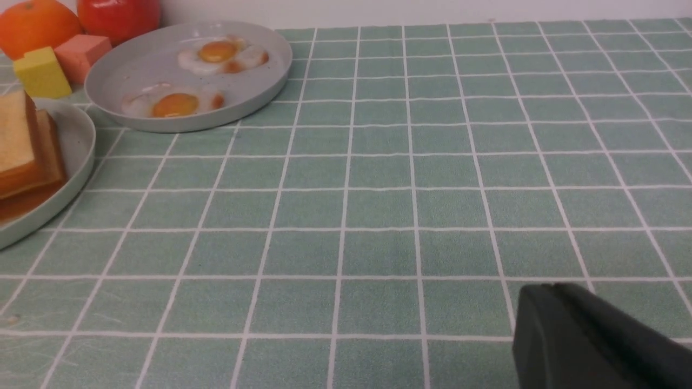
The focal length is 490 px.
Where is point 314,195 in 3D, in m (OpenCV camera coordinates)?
(-0.030, -0.005, 0.348)

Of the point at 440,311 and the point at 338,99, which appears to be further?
the point at 338,99

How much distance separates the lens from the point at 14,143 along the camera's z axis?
324 mm

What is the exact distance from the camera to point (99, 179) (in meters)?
0.373

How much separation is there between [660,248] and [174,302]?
0.958ft

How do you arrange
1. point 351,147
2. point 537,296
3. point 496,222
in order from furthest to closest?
point 351,147 → point 496,222 → point 537,296

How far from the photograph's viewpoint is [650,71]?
1.481 feet

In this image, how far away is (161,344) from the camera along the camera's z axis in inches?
10.47

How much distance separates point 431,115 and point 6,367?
336 mm

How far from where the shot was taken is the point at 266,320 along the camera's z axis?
27.4 cm

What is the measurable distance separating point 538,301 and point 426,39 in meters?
0.464

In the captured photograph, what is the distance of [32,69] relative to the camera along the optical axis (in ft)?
1.437

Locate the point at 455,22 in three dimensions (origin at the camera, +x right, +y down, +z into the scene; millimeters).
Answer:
(110, -200, 545)

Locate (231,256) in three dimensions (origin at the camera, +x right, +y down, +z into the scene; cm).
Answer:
(-7.9, 3.4, 30.9)

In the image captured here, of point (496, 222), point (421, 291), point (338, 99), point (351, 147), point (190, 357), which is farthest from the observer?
point (338, 99)

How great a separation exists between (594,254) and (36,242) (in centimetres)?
35.7

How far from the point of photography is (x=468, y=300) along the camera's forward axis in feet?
0.911

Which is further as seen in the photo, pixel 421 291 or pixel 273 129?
pixel 273 129

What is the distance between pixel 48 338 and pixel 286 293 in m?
0.132

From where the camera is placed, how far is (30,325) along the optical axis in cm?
27.8

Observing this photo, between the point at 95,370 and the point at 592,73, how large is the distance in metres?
0.454

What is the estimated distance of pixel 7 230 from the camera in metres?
0.311

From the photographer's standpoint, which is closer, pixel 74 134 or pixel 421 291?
pixel 421 291
